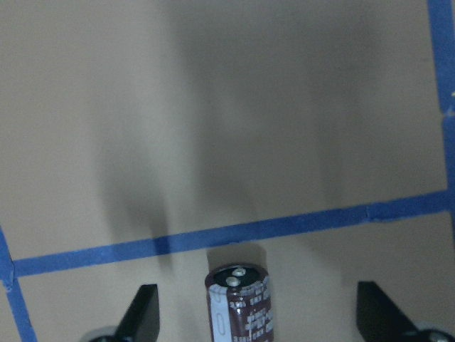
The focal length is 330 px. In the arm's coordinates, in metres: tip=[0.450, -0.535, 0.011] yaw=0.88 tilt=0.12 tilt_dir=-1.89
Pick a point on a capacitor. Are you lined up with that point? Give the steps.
Capacitor: at (240, 317)
Where the gripper would land: (254, 290)
Gap right in the picture ≈ -0.006 m
Gap up in the picture ≈ -0.002 m
Picture right, in the arm's axes = (cos(yaw), sin(yaw)) = (cos(0.88), sin(0.88)) = (0.637, 0.771)
Picture up, in the arm's axes = (-sin(yaw), cos(yaw)) = (-0.771, 0.637)
Move = gap right * picture right + gap up * picture up = -0.006 * (0.637, 0.771) + (-0.002) * (-0.771, 0.637) = (-0.002, -0.006) m
New position = tip + move = (0.450, -0.535) + (-0.002, -0.006) = (0.448, -0.541) m
Distance to move = sqrt((-0.002)^2 + (-0.006)^2) = 0.006 m
Lined up (within 0.02 m)? 0.006 < 0.02, so yes
